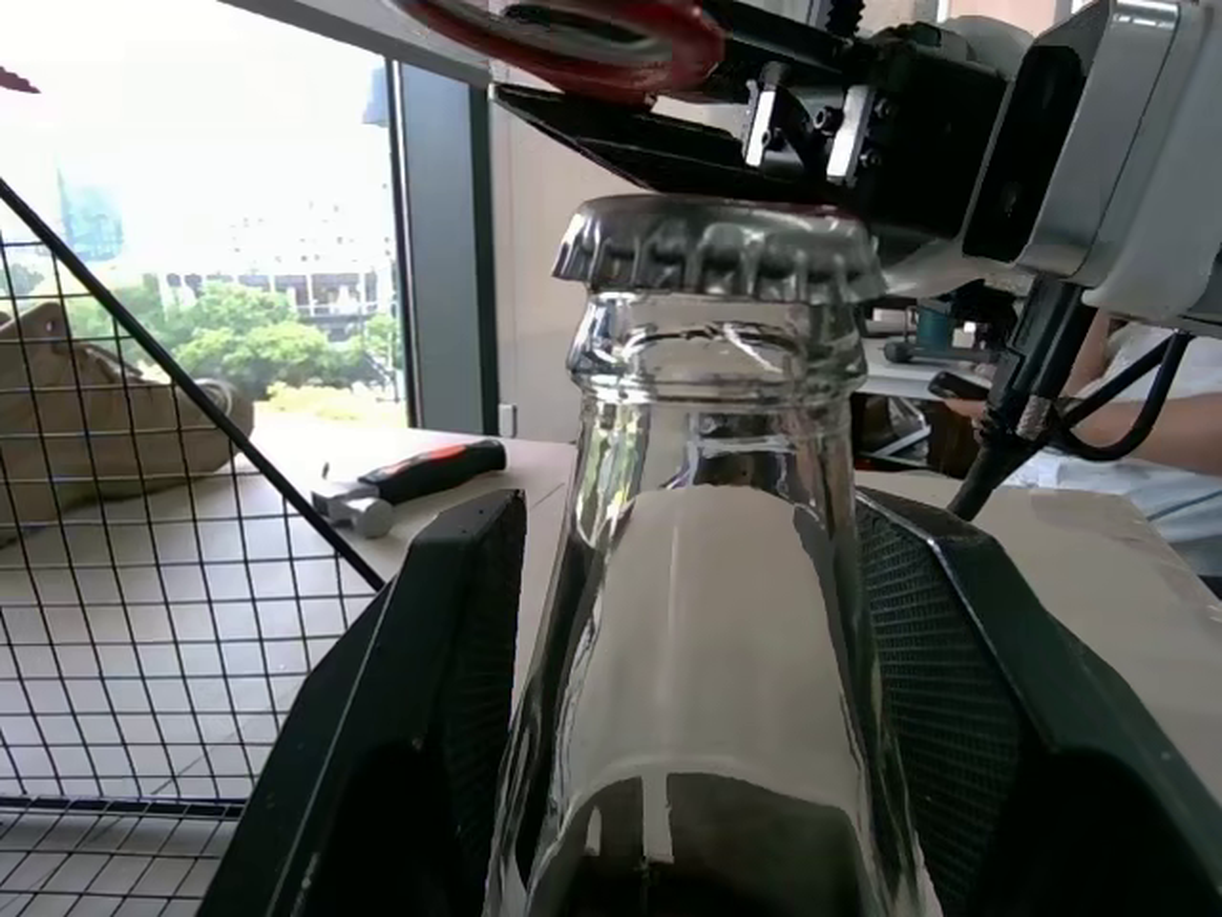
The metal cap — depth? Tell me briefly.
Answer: The depth is 0.078 meters.
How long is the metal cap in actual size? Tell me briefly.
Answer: Looks like 0.034 meters.
